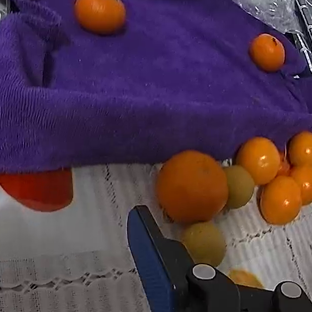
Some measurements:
Input: What's the distance between point (x=249, y=201) and point (x=86, y=108)?
(A) 22cm
(B) 13cm
Output: B
Input: Depth to point (x=86, y=108), please.
(A) 14cm
(B) 8cm
Output: A
Input: Is the camera more than 4.5cm away from point (x=147, y=273)?
(A) Yes
(B) No
Output: A
Input: Tell me: point (x=190, y=107) or point (x=123, y=60), which is nearer the camera?
(A) point (x=123, y=60)
(B) point (x=190, y=107)
Output: B
Input: How distant is point (x=41, y=250) from point (x=123, y=60)?
(A) 16cm
(B) 65cm
(C) 32cm
Output: A
